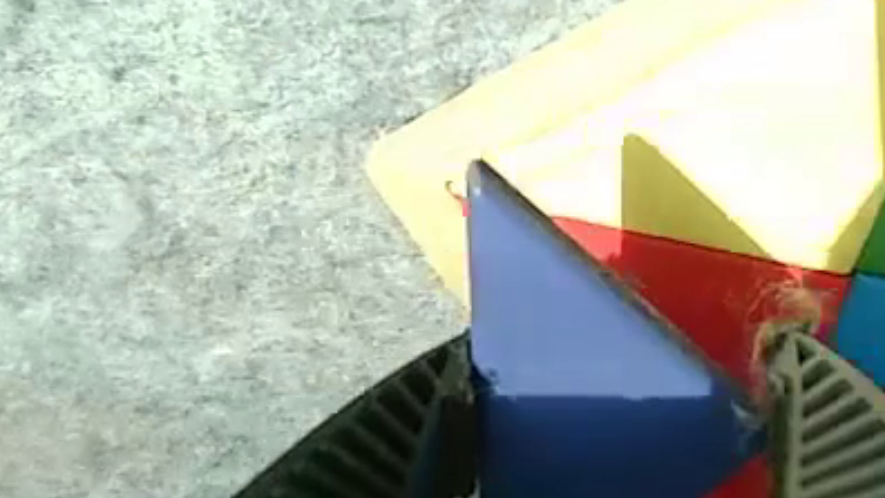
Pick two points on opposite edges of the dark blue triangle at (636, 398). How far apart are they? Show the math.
Physical size ≈ 3.1 cm
Edge pixels: (482, 406), (743, 394)
Apparent size = √((743 - 482)² + (406 - 394)²) = 261 px
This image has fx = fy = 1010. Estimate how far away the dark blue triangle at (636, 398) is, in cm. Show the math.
Depth = focal length × physical size / apparent size = 1010 × 3.1 / 261 = 12.0 cm
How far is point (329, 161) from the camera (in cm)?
17.2
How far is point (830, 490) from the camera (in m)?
0.10
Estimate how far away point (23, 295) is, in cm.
18.5
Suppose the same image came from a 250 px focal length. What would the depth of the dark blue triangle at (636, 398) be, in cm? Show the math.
Depth = focal length × physical size / apparent size = 250 × 3.1 / 261 = 3.0 cm
